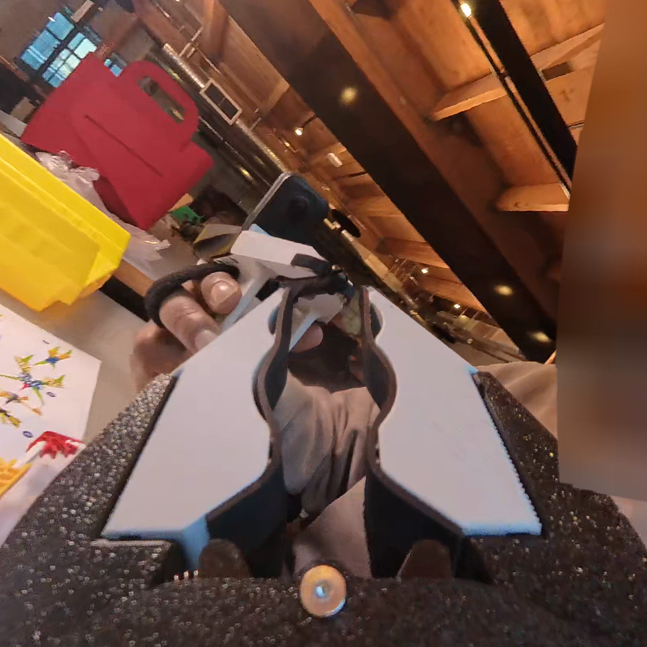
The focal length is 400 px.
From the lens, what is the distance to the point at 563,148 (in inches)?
115.35

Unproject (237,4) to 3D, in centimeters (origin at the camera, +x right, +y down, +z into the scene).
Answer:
(-76.5, -292.5, 383.7)

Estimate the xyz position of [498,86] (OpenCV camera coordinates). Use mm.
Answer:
(1394, -1848, 3168)

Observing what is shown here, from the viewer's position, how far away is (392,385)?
0.316 ft

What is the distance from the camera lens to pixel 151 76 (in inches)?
36.76

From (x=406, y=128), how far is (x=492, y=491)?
4.47 meters

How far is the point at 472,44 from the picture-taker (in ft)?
11.10

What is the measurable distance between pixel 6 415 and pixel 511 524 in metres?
0.33

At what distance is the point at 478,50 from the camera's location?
3388mm

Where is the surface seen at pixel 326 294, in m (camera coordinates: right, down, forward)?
(0.002, -0.012, 0.174)

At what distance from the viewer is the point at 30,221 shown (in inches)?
16.28

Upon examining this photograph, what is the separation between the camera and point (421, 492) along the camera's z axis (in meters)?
0.07

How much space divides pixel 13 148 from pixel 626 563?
725mm

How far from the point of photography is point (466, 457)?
0.241 ft

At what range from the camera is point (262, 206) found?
0.977ft
